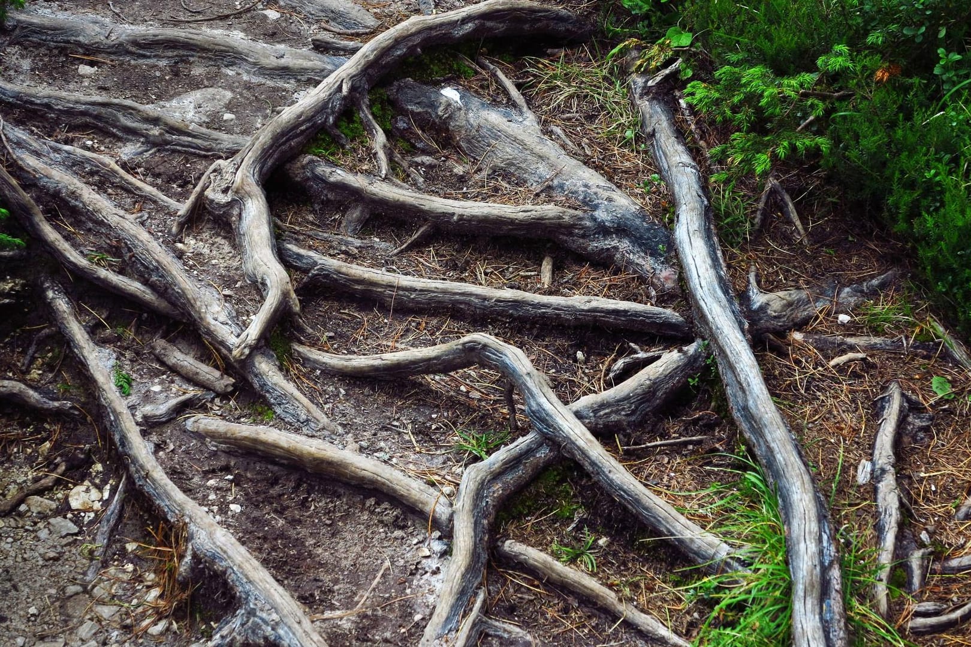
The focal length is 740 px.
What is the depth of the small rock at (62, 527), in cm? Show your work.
Edges: (48, 521), (77, 533)
Physical size ≈ 15.2 cm
Apparent size = √((77 - 48)² + (533 - 521)²) = 31 px
Depth = focal length · physical size / apparent size = 740 · 15.2 / 31 = 362.8 cm
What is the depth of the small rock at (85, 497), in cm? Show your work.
Edges: (67, 498), (102, 498)
Physical size ≈ 17.1 cm
Apparent size = 102 - 67 = 35 px
Depth = focal length · physical size / apparent size = 740 · 17.1 / 35 = 361.5 cm
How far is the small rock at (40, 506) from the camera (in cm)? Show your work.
Edges: (24, 501), (56, 510)
Physical size ≈ 15.9 cm
Apparent size = √((56 - 24)² + (510 - 501)²) = 33 px
Depth = focal length · physical size / apparent size = 740 · 15.9 / 33 = 356.5 cm
